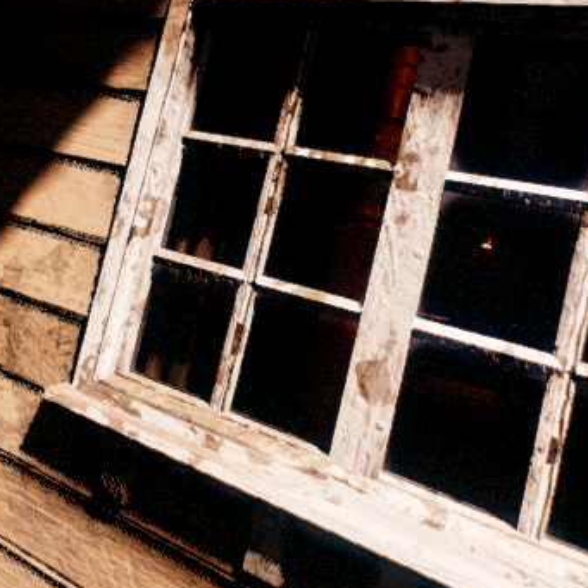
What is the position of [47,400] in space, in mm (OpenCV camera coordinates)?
(-684, 291, 1497)

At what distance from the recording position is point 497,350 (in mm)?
1254

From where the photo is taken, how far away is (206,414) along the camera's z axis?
1.39 m

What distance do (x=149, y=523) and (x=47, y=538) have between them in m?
0.32

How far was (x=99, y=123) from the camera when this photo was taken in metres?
1.46

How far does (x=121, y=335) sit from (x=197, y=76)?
2.42 ft

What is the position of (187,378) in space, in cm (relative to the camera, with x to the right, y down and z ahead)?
(-31, 23, 158)

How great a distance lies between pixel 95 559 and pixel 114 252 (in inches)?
30.0

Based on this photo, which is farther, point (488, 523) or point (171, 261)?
point (171, 261)

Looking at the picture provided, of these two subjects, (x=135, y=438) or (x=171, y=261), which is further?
(x=171, y=261)

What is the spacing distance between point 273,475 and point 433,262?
12.0 m

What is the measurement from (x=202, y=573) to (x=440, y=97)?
1.21m

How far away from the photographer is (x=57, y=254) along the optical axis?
1491 mm

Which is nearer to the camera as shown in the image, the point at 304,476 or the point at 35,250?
the point at 304,476

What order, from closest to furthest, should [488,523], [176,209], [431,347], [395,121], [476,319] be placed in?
[488,523], [395,121], [431,347], [476,319], [176,209]

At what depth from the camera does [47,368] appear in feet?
4.87

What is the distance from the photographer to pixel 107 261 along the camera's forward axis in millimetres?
1394

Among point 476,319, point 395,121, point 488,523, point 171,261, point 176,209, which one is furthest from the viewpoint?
point 176,209

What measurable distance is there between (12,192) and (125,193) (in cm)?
43

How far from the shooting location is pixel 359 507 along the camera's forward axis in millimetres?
1237

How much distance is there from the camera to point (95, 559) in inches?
56.8

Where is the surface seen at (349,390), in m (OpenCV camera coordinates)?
(0.11, 0.20, 1.32)

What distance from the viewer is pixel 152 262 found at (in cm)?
148
